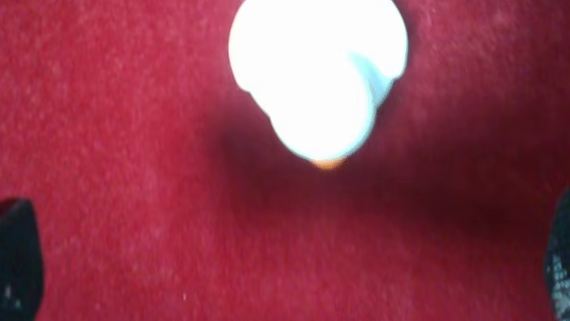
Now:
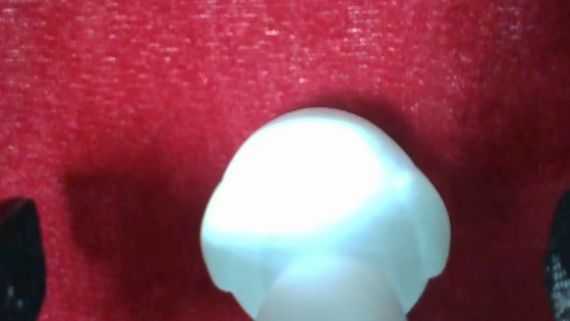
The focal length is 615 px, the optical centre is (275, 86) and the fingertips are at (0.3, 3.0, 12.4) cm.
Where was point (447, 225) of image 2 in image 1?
[407, 37]
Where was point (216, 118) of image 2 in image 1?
out of view
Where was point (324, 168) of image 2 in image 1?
out of view
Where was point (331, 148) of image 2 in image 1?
out of view
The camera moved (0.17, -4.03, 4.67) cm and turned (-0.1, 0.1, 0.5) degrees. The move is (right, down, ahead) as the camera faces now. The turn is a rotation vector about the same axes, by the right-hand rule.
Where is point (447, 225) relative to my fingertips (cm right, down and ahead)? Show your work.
Same point in image 1: (407, 37)
Lens distortion: small
Without the rotation = (407, 37) rotated by (0.1, -0.1, -0.5) degrees = (405, 35)
Parallax in y = 35 - 225 = -190 px
Pixels from centre = 35 - 86 = -51 px
Depth = (focal length * move down - pixels from centre * move ahead) / parallax = (615 * (-4.03) - (-51) * 4.67) / (-190) = (-2478.45 - (-238.17)) / (-190) = -2240.28 / (-190) = 11.8 cm
Right of the camera = (x - centre x) * depth / focal length = (447 - 275) * 11.8 / 615 = 3.3 cm
Down from the camera = (y - centre y) * depth / focal length = (225 - 86) * 11.8 / 615 = 2.7 cm
From the fingertips = (right, down, depth) - fingertips = (3.3, 2.7, 11.8) - (0.3, 3.0, 12.4) = (3.0, -0.3, -0.6) cm
Between the fingers? maybe
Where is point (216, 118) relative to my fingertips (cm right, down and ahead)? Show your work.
Same point in image 1: out of view, so can't triangulate
Depth by eye ≈ 12.9 cm
Right of the camera = (x - centre x) * depth / focal length = (216 - 275) * 12.9 / 615 = -1.2 cm
Down from the camera = (y - centre y) * depth / focal length = (118 - 86) * 12.9 / 615 = 0.7 cm
From the fingertips = (right, down, depth) - fingertips = (-1.2, 0.7, 12.9) - (0.3, 3.0, 12.4) = (-1.5, -2.3, 0.5) cm
Between the fingers? no
